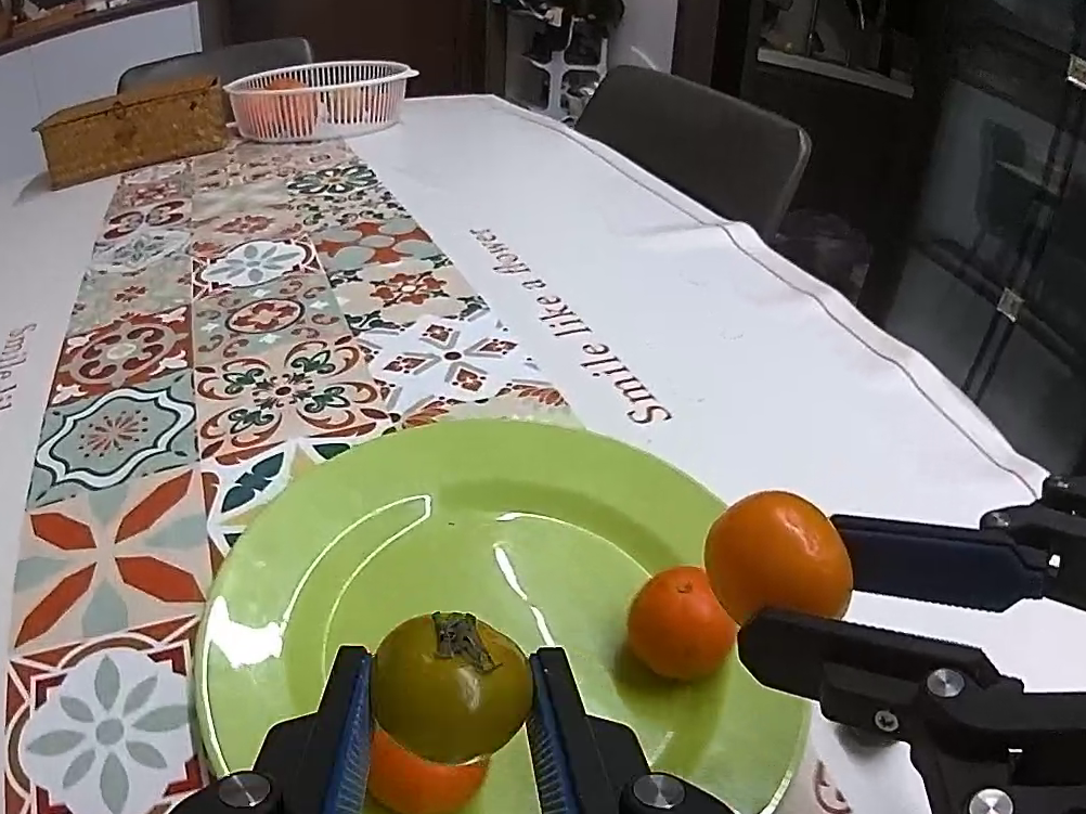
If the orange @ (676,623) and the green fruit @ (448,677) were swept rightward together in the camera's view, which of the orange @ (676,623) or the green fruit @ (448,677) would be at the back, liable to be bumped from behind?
The green fruit.
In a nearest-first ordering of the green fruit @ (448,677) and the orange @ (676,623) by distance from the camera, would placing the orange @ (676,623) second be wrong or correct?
Correct.
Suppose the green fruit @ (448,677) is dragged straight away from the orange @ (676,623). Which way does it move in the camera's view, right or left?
Left.
